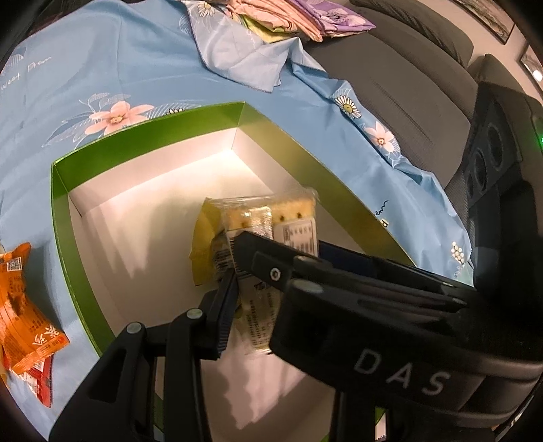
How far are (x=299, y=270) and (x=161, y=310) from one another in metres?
0.122

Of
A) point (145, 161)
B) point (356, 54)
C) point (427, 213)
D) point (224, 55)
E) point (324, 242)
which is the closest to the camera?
point (324, 242)

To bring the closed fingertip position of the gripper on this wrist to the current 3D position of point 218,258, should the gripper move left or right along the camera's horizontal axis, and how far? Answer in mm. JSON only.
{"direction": "left", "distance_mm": 32}

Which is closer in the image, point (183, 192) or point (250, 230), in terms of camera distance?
point (250, 230)

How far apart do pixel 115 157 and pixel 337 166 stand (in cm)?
31.9

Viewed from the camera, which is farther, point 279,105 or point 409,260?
point 279,105

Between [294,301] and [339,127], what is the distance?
1.518ft

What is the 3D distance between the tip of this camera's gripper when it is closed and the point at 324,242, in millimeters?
44

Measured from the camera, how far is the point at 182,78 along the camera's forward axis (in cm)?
32.7

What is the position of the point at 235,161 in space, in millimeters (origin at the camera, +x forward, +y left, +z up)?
(237, 44, 73)

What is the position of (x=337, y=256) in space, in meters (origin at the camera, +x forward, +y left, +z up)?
(0.132, -0.043, -0.022)

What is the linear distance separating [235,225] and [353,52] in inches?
26.91

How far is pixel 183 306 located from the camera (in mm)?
138

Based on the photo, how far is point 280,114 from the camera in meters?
0.371

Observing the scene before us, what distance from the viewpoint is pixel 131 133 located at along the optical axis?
129mm

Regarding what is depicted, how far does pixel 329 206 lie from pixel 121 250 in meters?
0.188

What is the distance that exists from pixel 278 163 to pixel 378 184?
22.8cm

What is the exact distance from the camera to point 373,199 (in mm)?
323

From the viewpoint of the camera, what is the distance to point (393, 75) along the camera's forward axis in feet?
1.419

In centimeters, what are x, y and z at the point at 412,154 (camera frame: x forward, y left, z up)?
(45.5, -38.5, 18.7)

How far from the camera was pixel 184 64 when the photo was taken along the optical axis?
13.92 inches

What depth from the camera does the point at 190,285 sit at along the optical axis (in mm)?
149

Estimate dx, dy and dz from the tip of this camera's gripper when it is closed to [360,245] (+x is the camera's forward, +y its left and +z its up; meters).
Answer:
(0.050, -0.082, 0.014)

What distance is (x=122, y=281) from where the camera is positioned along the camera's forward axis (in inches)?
5.01

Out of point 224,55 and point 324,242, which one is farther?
point 224,55

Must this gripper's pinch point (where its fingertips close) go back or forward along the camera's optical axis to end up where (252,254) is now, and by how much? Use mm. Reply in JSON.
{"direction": "back", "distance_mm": 37}

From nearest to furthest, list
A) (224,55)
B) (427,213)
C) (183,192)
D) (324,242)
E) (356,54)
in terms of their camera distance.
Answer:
(324,242) → (183,192) → (224,55) → (427,213) → (356,54)
